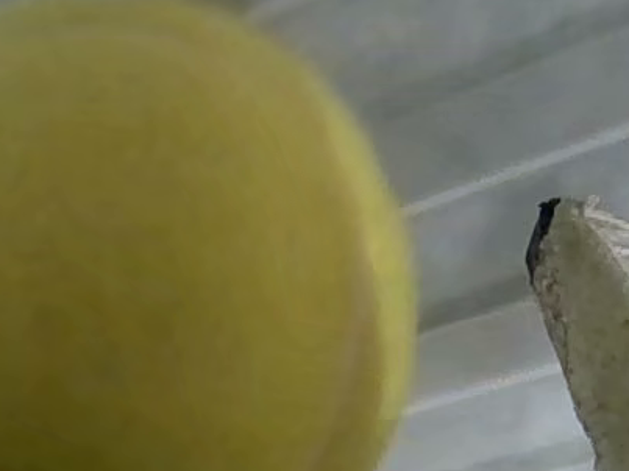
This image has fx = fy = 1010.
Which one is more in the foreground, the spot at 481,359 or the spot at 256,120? The spot at 256,120.
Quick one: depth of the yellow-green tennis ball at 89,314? 8.7 centimeters.
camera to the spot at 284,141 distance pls 9.1 centimeters.
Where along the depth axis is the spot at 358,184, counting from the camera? 9.6 centimeters.
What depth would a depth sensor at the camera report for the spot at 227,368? 8.9 centimeters.
